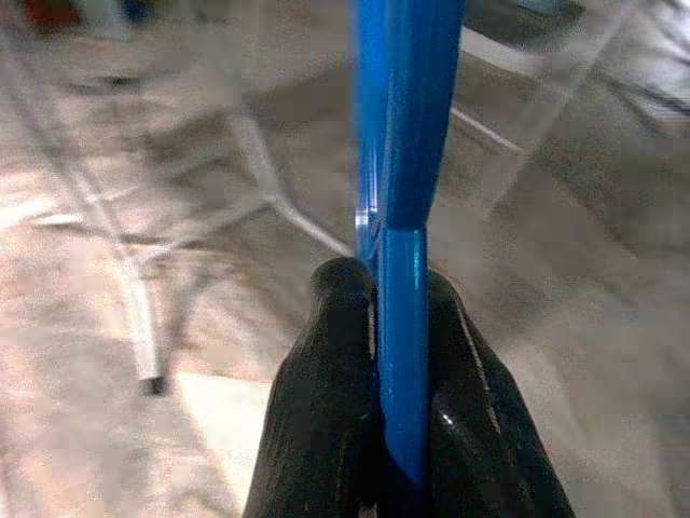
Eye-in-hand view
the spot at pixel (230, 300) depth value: 923 millimetres.
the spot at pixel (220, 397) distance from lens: 808 millimetres.
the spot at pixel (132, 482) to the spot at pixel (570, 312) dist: 912 millimetres.
